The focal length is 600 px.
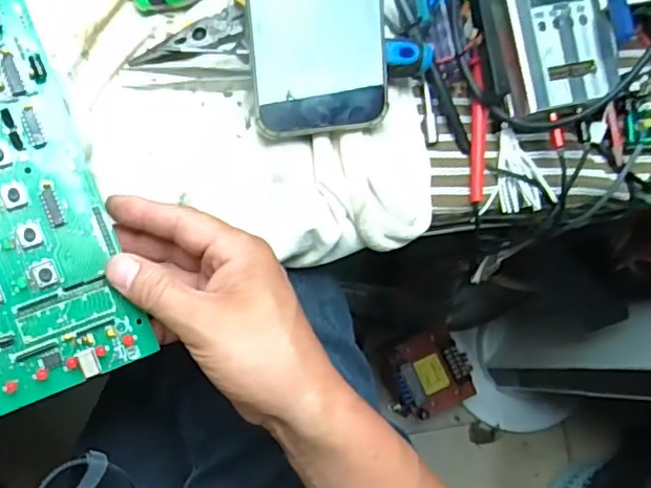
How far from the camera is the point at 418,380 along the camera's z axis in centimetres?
96.4

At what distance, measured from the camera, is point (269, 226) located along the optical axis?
15.24 inches

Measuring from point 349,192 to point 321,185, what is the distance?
0.058 feet

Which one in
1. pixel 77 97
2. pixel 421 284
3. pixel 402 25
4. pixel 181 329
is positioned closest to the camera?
pixel 181 329

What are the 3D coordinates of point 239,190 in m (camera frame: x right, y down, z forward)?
(-0.055, -0.033, 0.387)

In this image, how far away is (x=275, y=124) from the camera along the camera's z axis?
0.38m

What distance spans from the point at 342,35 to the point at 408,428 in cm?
84.3

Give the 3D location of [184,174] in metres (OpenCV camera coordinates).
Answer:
(-0.089, -0.043, 0.379)

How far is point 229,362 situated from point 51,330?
97 mm

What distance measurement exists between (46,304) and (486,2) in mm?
319

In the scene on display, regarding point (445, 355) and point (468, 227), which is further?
point (445, 355)

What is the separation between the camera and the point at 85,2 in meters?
0.39

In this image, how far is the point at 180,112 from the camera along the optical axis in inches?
15.17

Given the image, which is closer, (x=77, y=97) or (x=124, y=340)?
(x=124, y=340)

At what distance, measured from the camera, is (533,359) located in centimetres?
98.6

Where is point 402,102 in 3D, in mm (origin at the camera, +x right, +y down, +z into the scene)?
(45, -88, 424)

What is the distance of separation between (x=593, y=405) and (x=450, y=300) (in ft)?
1.12

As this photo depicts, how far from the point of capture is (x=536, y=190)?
17.43 inches

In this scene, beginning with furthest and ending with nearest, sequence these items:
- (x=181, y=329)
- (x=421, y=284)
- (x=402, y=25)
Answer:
(x=421, y=284) > (x=402, y=25) > (x=181, y=329)

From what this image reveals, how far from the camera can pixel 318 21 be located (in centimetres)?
37.8

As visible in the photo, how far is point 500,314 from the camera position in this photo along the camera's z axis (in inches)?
41.11

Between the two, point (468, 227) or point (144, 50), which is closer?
point (144, 50)

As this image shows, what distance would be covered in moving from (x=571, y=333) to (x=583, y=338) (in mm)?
21
